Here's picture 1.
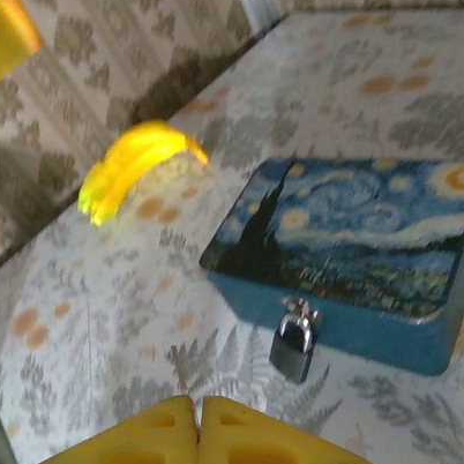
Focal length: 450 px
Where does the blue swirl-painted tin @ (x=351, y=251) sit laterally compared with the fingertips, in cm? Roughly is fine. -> right 10
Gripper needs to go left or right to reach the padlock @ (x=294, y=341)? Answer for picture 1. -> right
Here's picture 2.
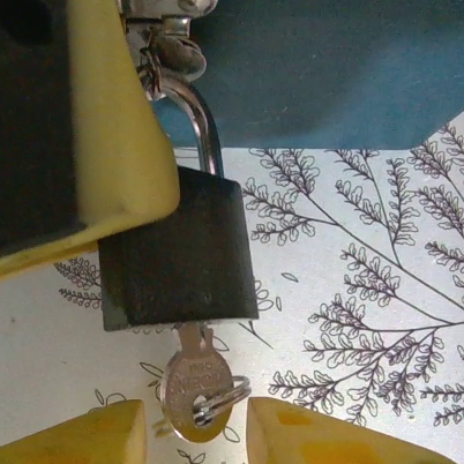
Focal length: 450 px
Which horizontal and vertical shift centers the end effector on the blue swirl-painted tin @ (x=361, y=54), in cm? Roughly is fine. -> right 3, up 7
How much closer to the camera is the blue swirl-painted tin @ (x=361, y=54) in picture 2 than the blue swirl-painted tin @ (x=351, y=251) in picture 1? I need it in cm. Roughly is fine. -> 20
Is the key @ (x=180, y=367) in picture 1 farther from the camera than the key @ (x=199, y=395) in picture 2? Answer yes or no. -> yes
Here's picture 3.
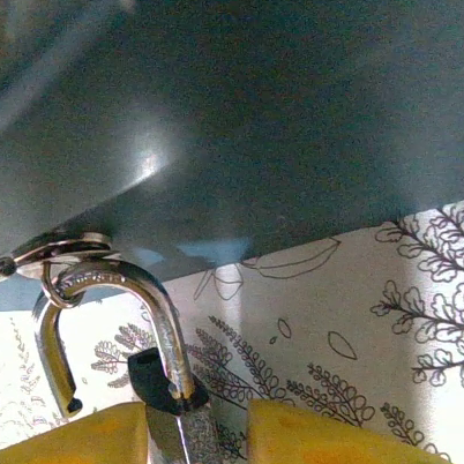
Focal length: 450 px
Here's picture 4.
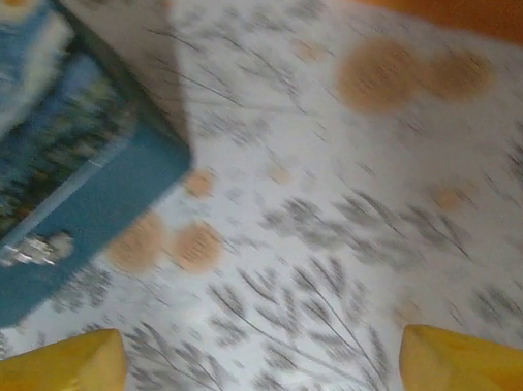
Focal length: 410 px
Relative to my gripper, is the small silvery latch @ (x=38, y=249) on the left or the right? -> left
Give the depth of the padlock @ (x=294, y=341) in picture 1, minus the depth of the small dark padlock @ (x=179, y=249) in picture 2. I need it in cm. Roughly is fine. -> 25
